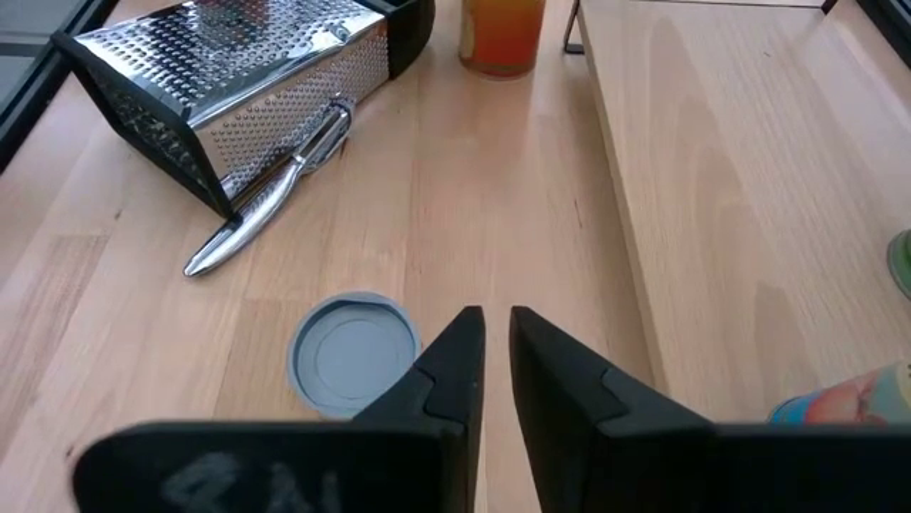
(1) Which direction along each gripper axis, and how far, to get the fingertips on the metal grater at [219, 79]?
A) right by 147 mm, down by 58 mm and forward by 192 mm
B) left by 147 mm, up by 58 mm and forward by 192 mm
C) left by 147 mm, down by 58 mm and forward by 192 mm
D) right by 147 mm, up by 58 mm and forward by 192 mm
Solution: B) left by 147 mm, up by 58 mm and forward by 192 mm
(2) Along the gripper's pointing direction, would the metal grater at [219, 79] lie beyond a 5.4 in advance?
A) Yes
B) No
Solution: A) Yes
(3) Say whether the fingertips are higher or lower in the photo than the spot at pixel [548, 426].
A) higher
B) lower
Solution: A) higher
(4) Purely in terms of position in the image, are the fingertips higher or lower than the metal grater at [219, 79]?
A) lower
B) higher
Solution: A) lower
